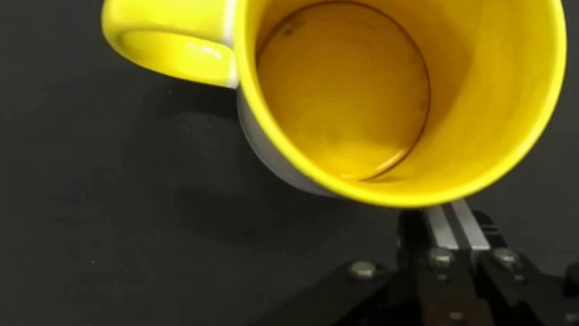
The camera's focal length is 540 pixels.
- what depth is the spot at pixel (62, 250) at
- 21.0 cm.
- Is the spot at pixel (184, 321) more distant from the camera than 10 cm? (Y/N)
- Y.
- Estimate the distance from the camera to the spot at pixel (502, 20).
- 13.9 cm.
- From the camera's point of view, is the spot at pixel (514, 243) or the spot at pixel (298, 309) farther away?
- The spot at pixel (514, 243).
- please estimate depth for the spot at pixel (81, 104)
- 21.3 cm.
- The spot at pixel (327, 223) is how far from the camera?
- 22.0 cm.
